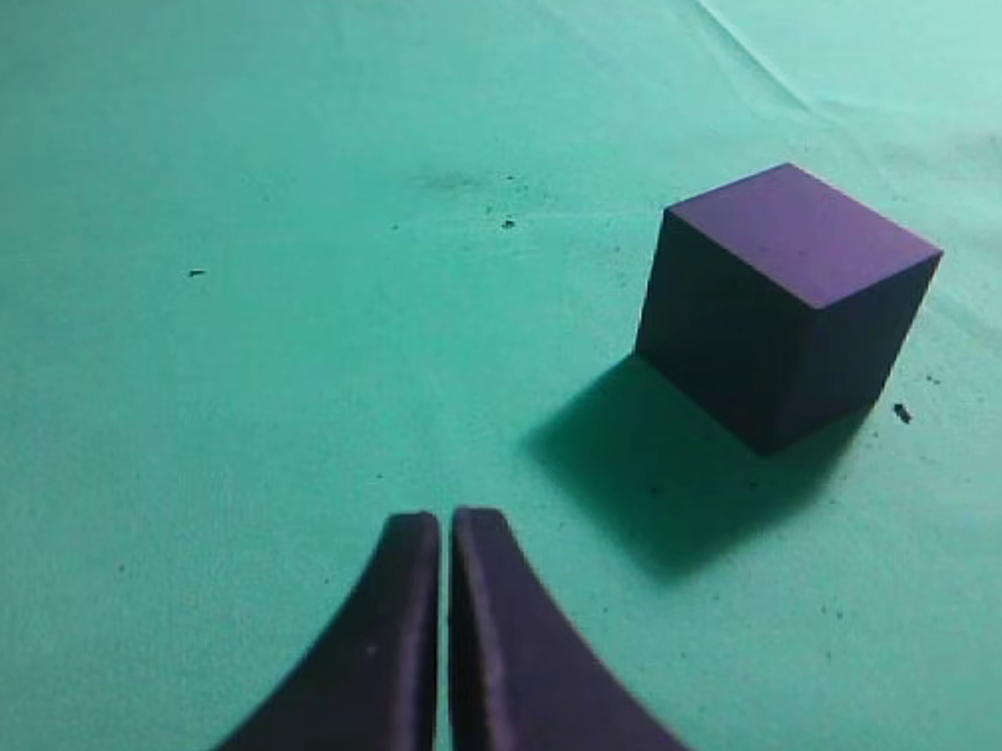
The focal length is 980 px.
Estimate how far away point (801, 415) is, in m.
0.302
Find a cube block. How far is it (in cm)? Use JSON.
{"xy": [787, 301], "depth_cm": 27.6}
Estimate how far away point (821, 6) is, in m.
0.591
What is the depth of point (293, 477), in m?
0.298
